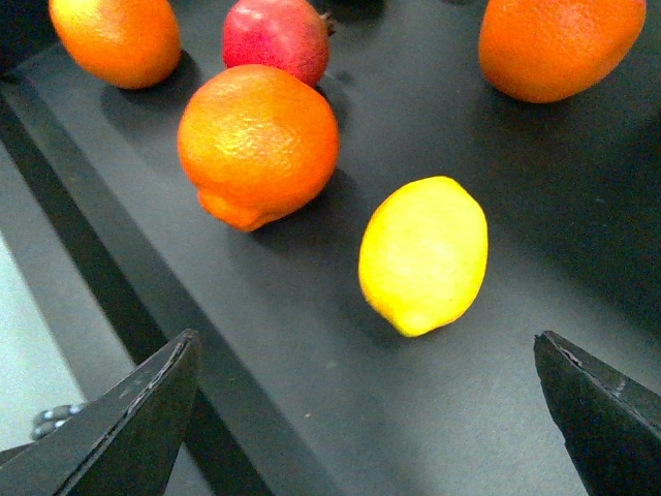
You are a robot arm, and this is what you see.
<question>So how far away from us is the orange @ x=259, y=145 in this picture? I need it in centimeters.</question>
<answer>21.6 centimeters</answer>
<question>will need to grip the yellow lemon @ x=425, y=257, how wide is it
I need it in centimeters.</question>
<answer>7.7 centimeters</answer>
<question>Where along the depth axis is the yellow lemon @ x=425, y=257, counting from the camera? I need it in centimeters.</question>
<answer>19.3 centimeters</answer>
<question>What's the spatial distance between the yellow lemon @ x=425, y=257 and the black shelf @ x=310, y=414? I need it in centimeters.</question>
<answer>10.6 centimeters</answer>
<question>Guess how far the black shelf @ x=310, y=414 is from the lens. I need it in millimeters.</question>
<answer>223 millimeters</answer>
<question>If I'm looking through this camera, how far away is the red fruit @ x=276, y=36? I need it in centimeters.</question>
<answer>28.8 centimeters</answer>
